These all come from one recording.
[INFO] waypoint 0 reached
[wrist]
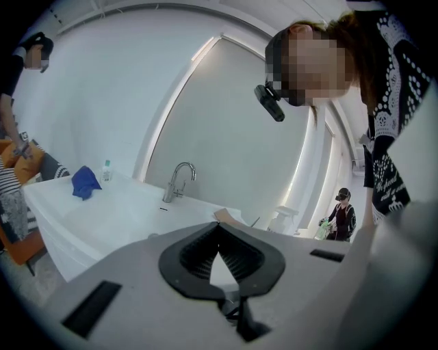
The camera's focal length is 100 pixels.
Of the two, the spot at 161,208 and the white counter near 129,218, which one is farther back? The spot at 161,208.
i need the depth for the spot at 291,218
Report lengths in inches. 12.4 in.
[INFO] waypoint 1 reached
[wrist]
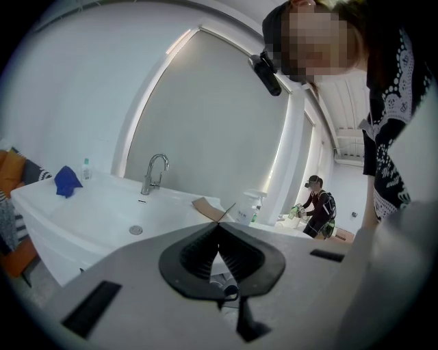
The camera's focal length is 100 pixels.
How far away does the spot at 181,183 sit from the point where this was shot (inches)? 33.6 in.
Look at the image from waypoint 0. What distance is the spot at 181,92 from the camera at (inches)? 27.6 in.
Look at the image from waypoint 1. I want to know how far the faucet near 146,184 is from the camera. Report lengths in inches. 20.5 in.
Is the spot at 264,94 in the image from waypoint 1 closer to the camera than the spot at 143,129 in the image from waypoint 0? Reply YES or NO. NO.
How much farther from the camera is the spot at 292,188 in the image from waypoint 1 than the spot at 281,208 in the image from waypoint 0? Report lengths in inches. 51.3 in.
